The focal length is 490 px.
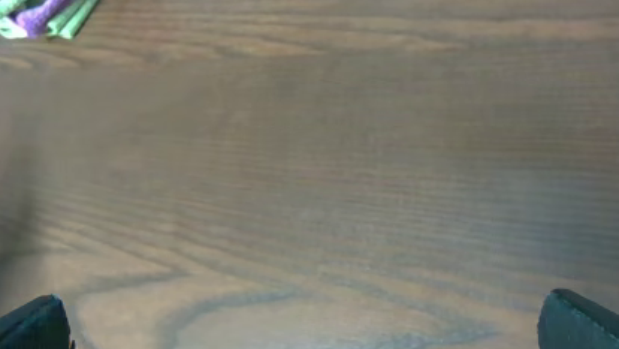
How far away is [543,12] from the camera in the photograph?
0.314m

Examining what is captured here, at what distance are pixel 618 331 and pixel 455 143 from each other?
23.2 centimetres

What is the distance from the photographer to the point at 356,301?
0.282m

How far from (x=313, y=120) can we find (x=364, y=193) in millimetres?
71

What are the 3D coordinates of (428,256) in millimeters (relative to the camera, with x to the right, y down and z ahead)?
(67, 46, 278)

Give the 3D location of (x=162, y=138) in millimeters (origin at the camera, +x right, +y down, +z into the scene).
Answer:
(-121, -29, 392)

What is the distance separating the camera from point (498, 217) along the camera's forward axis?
273mm

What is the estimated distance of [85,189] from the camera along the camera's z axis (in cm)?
40.1

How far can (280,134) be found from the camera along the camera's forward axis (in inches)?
13.83

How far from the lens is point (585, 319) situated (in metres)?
0.083

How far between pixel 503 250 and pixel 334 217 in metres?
0.100

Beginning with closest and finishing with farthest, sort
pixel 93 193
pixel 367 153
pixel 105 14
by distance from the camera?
pixel 367 153 → pixel 93 193 → pixel 105 14

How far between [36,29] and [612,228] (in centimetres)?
52.2

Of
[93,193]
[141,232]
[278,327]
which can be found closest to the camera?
[278,327]

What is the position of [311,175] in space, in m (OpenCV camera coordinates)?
(0.001, 0.001, 0.328)

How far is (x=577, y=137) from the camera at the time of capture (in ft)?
0.901

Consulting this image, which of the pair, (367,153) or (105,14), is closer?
(367,153)

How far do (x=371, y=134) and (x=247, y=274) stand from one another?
0.402ft

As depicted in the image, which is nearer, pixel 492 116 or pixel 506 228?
pixel 506 228

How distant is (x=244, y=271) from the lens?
0.316 meters

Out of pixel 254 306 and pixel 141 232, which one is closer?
pixel 254 306

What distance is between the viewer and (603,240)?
250mm

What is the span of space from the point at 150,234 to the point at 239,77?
0.463 feet
